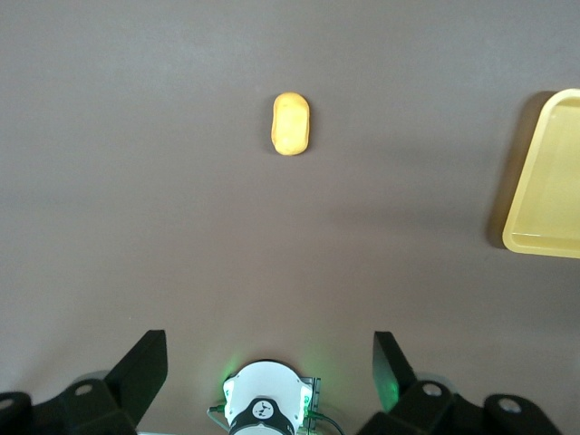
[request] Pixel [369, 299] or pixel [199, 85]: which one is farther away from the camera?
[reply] Pixel [369, 299].
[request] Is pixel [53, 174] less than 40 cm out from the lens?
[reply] Nope.
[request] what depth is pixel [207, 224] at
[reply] 62.1 cm.
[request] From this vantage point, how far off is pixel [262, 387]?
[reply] 68.0 cm.
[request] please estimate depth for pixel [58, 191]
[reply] 61.5 cm.
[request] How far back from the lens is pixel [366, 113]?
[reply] 54.7 cm.
